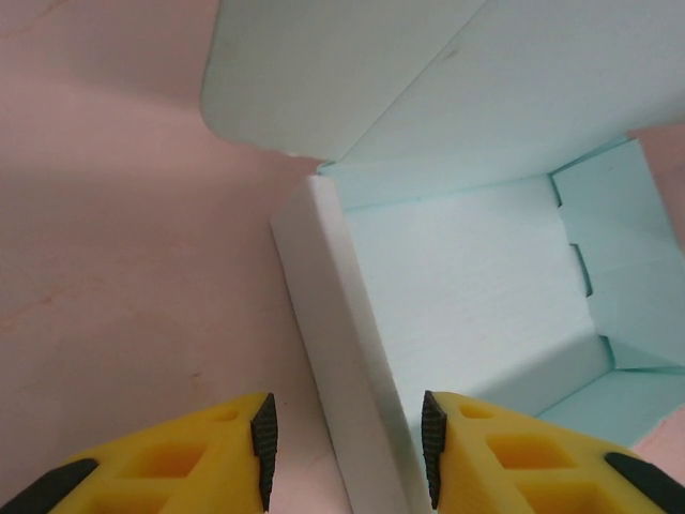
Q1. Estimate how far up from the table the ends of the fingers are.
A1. ~0.041 m

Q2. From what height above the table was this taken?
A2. ~0.129 m

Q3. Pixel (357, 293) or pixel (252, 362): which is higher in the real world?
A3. pixel (357, 293)

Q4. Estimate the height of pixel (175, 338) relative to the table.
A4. ~0.000 m

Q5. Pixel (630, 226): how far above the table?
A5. ~0.026 m

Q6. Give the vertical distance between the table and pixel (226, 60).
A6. ~0.075 m

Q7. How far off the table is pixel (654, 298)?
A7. ~0.026 m

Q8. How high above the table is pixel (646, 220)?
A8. ~0.032 m

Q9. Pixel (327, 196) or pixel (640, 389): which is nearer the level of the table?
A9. pixel (640, 389)

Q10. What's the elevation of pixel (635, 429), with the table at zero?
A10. ~0.028 m

